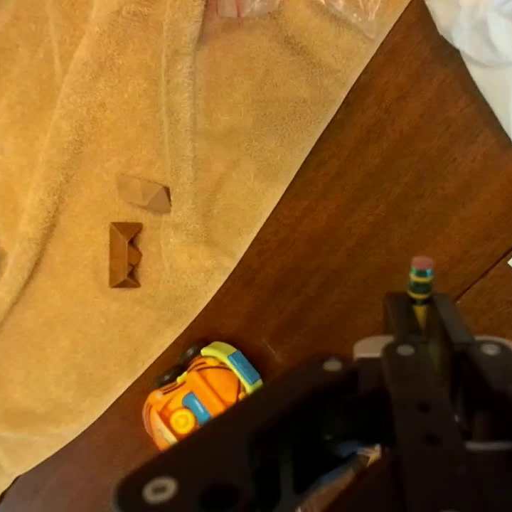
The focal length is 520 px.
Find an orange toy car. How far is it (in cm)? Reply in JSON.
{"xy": [201, 390], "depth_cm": 42.2}
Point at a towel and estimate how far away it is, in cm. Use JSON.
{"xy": [75, 93], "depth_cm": 46.0}
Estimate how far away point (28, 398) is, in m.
0.596
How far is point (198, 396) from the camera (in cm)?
42.8
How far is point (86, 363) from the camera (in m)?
0.552
